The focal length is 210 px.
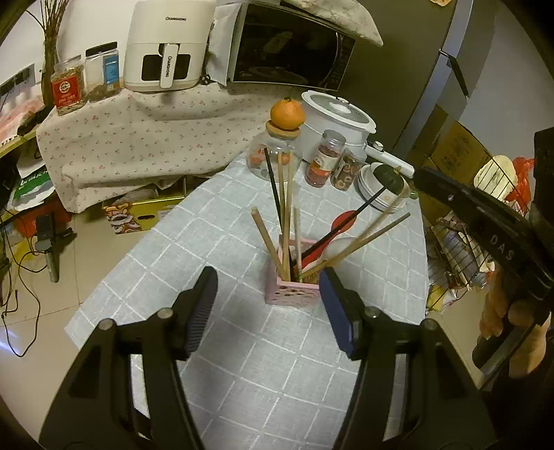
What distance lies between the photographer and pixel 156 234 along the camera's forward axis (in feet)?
1.17

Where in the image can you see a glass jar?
(273, 159)

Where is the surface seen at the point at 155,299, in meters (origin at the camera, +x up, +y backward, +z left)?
(-0.128, -0.284, 0.176)

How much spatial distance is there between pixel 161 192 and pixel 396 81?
1.00 m

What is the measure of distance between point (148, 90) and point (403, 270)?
799 mm

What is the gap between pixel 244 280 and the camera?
1.129ft

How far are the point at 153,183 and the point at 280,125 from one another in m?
0.47

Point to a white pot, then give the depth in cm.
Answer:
(332, 117), 46.7 cm

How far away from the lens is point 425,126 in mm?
607

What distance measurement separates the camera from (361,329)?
0.233 ft

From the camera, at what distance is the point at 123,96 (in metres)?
0.39

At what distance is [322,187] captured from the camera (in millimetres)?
553

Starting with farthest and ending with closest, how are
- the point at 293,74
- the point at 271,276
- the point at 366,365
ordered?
the point at 293,74 → the point at 271,276 → the point at 366,365

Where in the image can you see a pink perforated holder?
[293, 294]

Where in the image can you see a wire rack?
(460, 256)

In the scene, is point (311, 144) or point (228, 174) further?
point (311, 144)

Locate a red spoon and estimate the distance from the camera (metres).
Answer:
[340,218], 0.291 metres

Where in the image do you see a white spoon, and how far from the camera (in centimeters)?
(337, 245), 27.8 centimeters

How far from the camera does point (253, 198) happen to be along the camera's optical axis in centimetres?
47.2

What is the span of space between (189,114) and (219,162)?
19.1 cm

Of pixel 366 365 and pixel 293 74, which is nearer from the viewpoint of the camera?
pixel 366 365

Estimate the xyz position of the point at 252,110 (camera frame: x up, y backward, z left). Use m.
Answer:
(0.355, -0.640, 0.049)

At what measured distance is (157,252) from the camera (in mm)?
336
